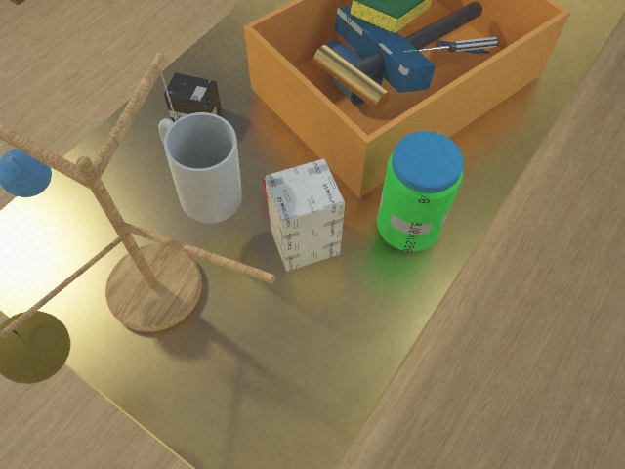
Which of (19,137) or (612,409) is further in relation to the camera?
(612,409)

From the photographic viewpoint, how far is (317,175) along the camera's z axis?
25.55 inches

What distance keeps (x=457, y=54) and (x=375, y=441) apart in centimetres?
93.3

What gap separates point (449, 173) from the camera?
622 millimetres

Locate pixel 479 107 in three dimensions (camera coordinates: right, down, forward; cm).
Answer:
(24.5, -18.6, 83.1)

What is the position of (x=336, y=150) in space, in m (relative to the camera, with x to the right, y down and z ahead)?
(0.032, -0.112, 0.760)

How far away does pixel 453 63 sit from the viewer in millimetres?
910

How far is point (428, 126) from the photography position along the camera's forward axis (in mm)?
760

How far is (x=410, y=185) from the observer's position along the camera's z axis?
0.62 metres

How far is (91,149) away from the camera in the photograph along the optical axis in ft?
2.70

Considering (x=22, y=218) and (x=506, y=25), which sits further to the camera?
(x=506, y=25)

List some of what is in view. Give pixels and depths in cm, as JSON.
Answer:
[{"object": "screwdriver", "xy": [468, 45], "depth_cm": 81.3}, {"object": "jar", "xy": [419, 190], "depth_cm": 62.2}]

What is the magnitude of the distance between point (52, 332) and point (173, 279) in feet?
0.68

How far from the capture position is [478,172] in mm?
806

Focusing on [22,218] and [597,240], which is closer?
[22,218]

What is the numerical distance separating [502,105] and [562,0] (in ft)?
0.93

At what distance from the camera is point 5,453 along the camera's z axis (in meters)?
1.37

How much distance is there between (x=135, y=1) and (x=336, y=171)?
1.77m
